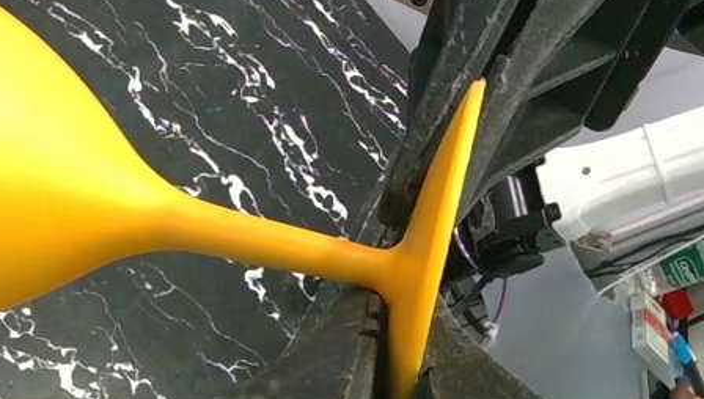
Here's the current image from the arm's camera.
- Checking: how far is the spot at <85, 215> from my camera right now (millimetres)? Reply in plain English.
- The spot at <85, 215> is at a depth of 122 mm.
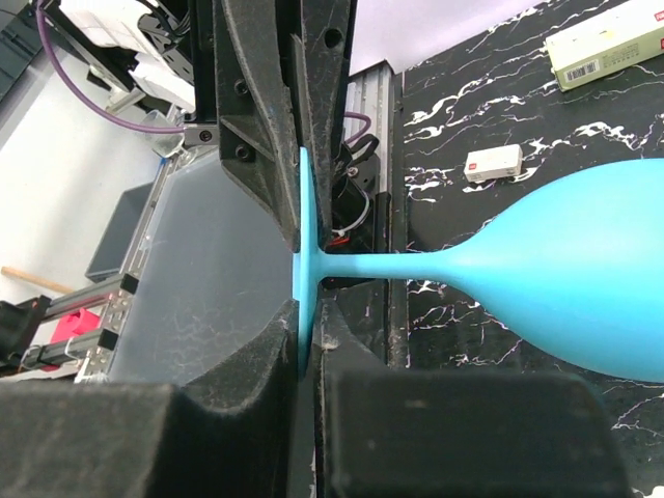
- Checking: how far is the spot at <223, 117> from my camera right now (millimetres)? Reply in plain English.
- The spot at <223, 117> is at a depth of 200 mm.
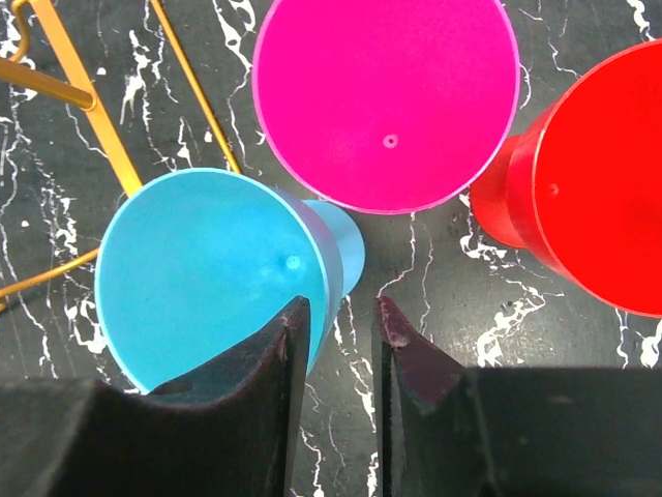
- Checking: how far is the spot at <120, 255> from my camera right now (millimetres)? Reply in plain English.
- The spot at <120, 255> is at a depth of 162 mm.
